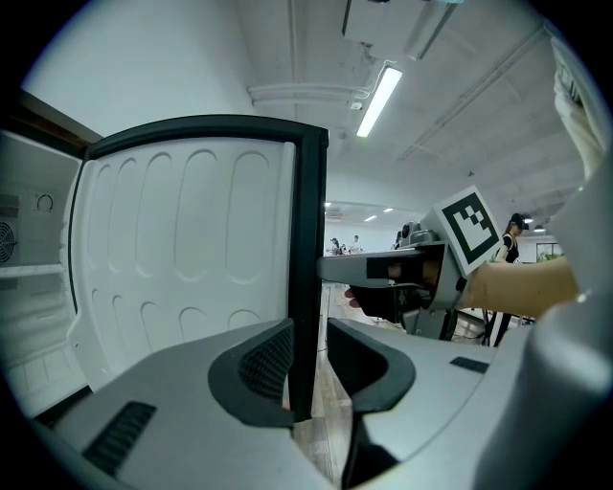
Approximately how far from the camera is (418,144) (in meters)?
2.093

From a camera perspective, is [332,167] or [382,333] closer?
[382,333]

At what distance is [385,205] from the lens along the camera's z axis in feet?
9.443

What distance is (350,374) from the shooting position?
8.0 cm

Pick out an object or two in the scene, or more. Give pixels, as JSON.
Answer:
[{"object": "ceiling light", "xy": [380, 100]}, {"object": "open fridge door", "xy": [182, 258]}]

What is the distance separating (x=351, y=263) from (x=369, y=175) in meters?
3.296

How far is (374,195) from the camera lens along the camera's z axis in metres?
2.852

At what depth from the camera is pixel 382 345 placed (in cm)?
6.3

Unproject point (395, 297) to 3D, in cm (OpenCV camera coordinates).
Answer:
(10.4, 6.1, 15.5)

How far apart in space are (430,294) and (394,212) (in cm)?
477.4

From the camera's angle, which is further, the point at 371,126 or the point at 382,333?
the point at 371,126

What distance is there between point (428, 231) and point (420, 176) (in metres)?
3.963

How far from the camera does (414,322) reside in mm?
124

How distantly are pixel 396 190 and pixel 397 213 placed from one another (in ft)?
4.595

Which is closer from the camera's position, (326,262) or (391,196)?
(326,262)

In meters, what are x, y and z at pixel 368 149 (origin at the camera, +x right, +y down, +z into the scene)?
(1.249, -2.038, 2.585)

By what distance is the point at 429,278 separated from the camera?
10.8 cm

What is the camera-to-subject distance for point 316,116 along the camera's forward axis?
1720 millimetres
